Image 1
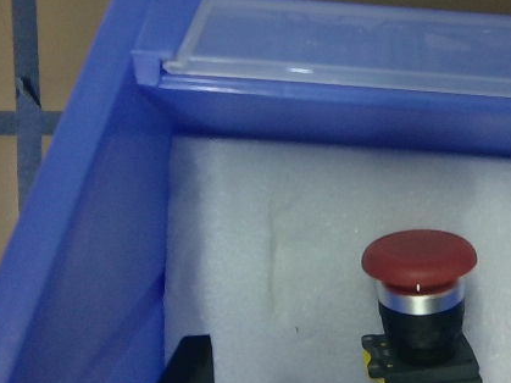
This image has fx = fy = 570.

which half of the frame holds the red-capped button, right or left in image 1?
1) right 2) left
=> 1
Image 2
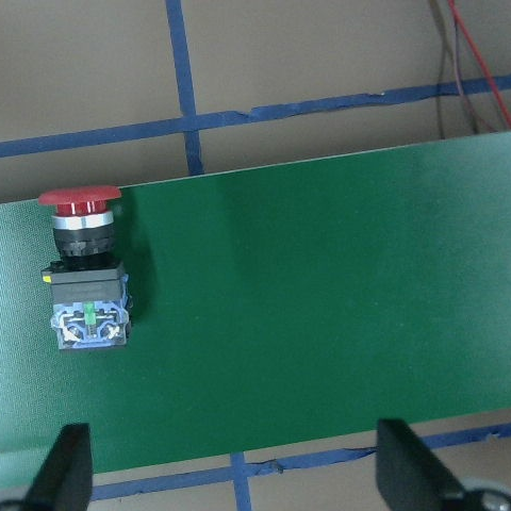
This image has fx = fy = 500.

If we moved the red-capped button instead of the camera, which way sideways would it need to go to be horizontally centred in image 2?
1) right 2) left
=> 1
